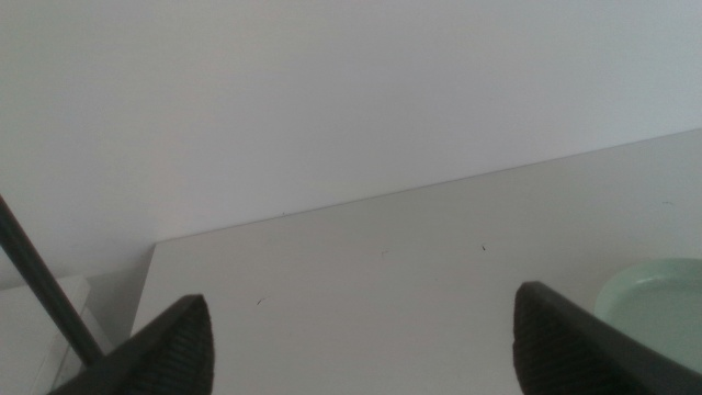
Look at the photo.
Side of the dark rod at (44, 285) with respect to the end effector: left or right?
Left, that's it.
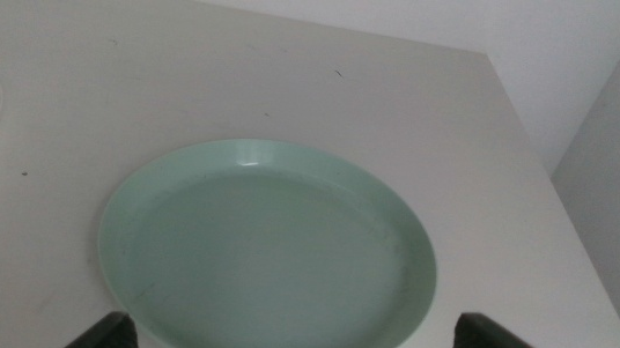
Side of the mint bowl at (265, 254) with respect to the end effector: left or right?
Left, that's it.
